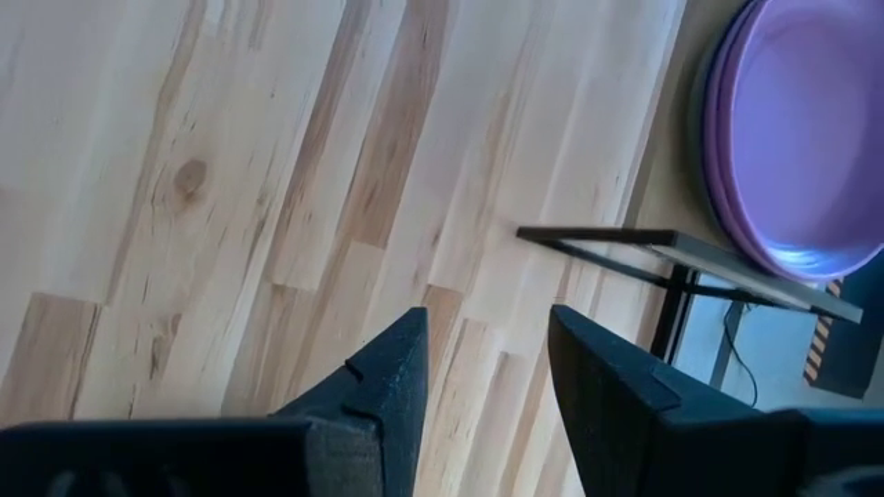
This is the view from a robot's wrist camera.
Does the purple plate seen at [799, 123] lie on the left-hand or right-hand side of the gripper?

Right

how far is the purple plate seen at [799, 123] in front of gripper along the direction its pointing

218 millimeters

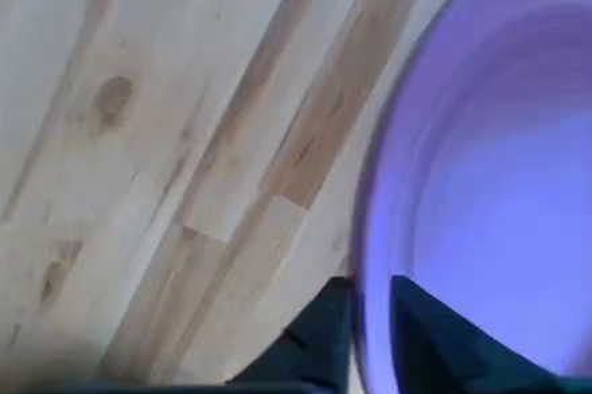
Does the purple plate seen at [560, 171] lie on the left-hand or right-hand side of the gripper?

Right

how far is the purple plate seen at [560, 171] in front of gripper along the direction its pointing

61 millimeters

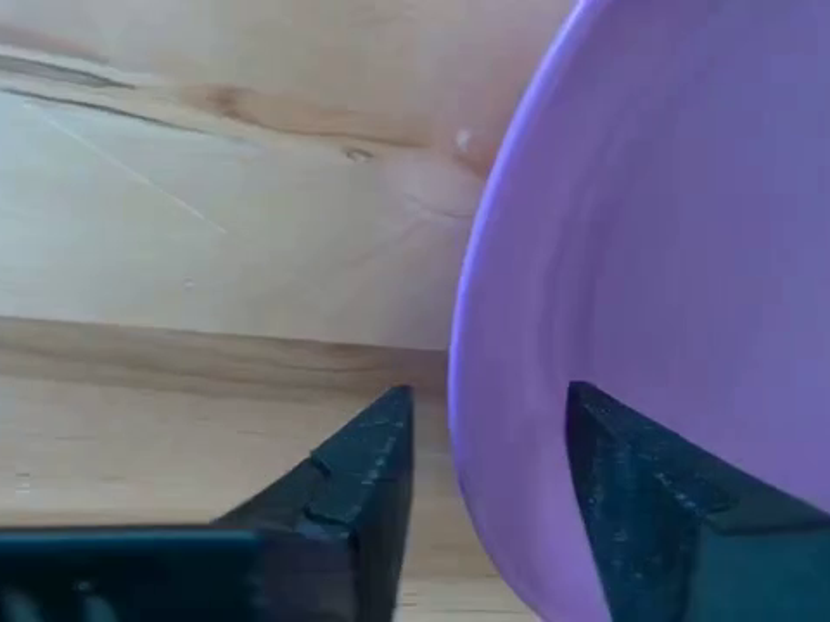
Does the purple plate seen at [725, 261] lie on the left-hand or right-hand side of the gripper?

Right

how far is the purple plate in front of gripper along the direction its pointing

20 millimeters

